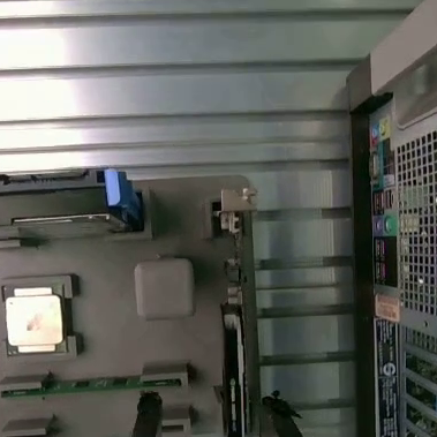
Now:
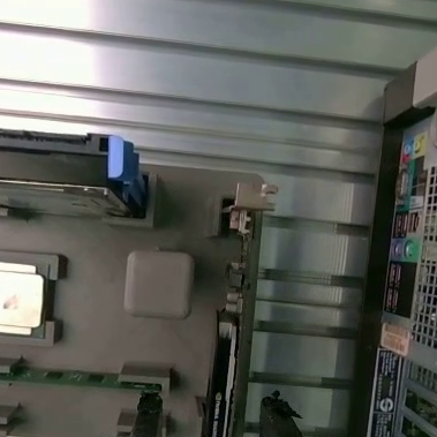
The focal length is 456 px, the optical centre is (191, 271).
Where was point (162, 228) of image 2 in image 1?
[161, 237]
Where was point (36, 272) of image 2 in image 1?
[52, 293]
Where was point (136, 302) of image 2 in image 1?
[146, 308]
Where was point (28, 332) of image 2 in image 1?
[52, 349]
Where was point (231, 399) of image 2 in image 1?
[244, 383]
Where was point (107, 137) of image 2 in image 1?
[103, 170]
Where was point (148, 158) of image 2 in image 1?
[140, 174]
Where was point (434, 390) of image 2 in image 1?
[427, 349]
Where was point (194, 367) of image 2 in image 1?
[207, 359]
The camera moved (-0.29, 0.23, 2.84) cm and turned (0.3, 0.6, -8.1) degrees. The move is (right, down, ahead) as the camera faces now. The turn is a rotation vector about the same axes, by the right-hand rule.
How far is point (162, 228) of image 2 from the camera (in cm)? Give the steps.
In image 1: (161, 237)
Lens distortion: small
Without the rotation = (161, 237) rotated by (-0.3, -0.6, 8.1) degrees = (161, 235)
Disparity in y = 235 - 228 = 7 px, too small to triangulate
Depth by eye ≈ 33.4 cm
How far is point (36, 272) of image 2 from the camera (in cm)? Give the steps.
In image 1: (52, 293)
Lens distortion: small
Without the rotation = (52, 293) rotated by (-0.3, -0.6, 8.1) degrees = (45, 275)
Disparity in x = 45 - 36 = 9 px, too small to triangulate
Depth by eye ≈ 31.9 cm
